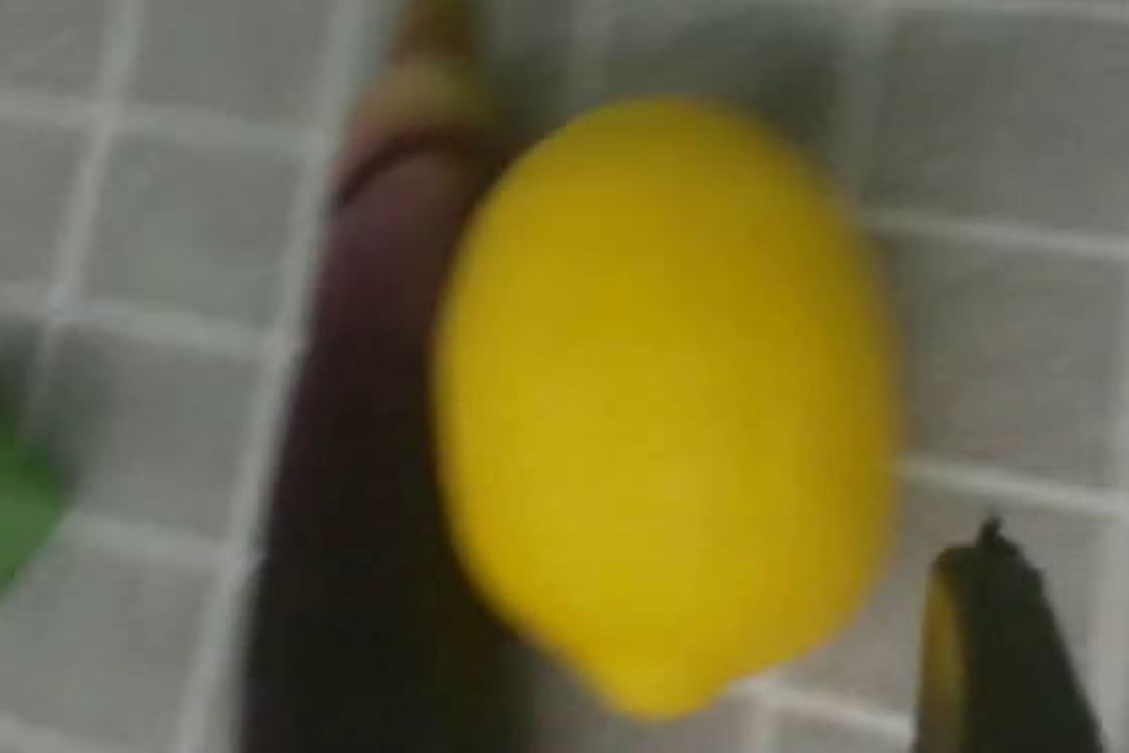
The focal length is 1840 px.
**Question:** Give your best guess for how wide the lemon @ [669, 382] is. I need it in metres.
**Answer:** approx. 0.065 m

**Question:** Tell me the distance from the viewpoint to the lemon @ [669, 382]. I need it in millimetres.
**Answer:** approx. 244 mm

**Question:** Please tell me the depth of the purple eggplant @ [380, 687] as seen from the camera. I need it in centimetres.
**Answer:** approx. 26.4 cm

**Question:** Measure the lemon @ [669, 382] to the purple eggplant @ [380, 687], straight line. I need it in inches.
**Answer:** approx. 2.5 in

